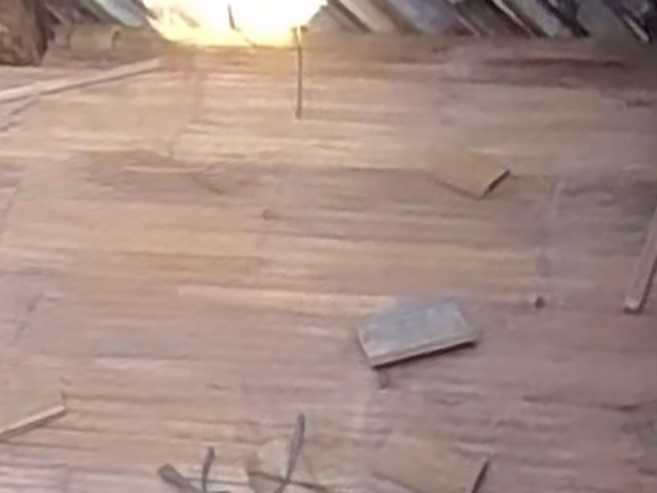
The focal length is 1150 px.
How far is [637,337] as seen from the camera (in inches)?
53.16

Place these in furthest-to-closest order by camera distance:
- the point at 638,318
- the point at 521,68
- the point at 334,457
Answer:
the point at 521,68
the point at 638,318
the point at 334,457

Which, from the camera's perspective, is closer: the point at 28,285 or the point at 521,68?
the point at 28,285

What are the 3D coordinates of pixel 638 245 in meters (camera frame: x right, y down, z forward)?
(0.389, -0.002, 1.453)

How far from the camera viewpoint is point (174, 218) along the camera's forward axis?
1.588m

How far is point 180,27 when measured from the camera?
6.286ft

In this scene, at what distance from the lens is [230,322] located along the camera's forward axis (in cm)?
143.1

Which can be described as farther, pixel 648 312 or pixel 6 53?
pixel 6 53

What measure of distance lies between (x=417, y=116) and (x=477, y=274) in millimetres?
334

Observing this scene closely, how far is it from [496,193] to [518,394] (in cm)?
36.1

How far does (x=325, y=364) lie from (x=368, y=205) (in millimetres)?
280

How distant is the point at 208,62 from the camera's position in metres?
1.877

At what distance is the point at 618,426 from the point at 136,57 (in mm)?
1032

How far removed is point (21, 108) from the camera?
1.807m

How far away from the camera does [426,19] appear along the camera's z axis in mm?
1889

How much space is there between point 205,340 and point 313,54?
63.1 centimetres

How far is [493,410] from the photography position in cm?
128.5

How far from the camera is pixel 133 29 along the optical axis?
1934 millimetres

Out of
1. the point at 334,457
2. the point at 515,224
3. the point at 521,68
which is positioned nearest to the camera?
the point at 334,457

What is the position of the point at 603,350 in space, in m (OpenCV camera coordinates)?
(0.316, 0.119, 1.333)

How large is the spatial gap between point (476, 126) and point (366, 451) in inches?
23.52

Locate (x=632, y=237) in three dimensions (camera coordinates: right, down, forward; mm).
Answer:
(386, -11, 1469)
